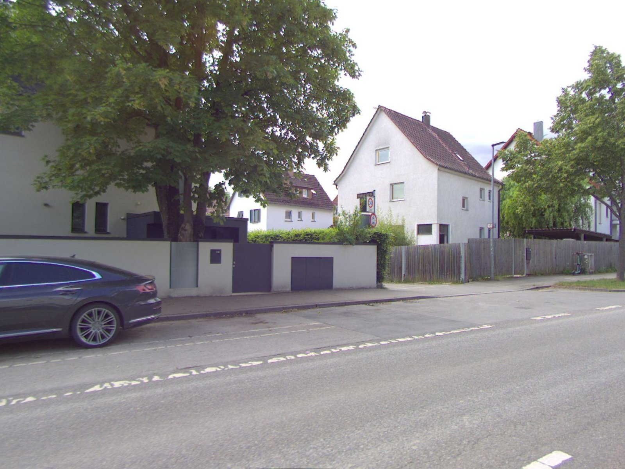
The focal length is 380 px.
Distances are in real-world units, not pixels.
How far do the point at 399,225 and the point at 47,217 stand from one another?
646 inches

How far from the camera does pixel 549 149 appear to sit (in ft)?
67.5

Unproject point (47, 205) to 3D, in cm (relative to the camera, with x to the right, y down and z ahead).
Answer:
(-933, -98, 1317)

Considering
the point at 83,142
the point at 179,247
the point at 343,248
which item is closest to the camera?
the point at 83,142

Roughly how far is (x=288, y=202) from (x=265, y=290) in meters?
27.2

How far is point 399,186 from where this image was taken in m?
25.9

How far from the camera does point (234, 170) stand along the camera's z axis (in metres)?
11.0

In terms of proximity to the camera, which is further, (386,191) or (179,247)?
(386,191)

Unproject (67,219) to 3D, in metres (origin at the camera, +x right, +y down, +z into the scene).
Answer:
(-8.92, -0.52, 13.65)

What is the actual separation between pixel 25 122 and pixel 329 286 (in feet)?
31.1

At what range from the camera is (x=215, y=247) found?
11.4 meters

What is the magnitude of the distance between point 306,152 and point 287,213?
26.9m

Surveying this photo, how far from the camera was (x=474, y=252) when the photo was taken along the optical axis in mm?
18445

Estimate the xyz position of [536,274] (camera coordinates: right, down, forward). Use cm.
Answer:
(1110, 193, 1958)

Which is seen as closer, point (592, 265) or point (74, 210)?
point (74, 210)

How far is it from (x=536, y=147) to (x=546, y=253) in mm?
6428

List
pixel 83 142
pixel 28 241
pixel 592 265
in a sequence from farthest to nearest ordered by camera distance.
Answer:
pixel 592 265, pixel 28 241, pixel 83 142

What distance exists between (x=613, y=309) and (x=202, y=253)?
10.6 m

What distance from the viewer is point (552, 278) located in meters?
17.2

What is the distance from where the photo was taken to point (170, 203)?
1168cm

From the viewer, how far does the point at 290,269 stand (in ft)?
42.1

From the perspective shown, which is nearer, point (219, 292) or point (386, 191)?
point (219, 292)

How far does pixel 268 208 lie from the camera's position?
3741 cm
